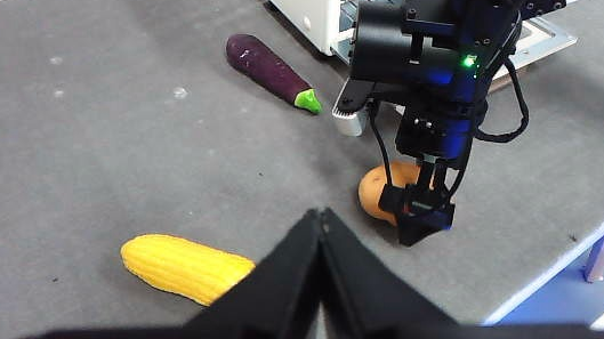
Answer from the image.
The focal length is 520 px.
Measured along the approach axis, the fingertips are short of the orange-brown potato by 36 centimetres.
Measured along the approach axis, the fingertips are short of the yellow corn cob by 26 centimetres.
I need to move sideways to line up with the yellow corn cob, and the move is 11 centimetres to the left.
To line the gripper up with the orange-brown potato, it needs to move 8 centimetres to the right.
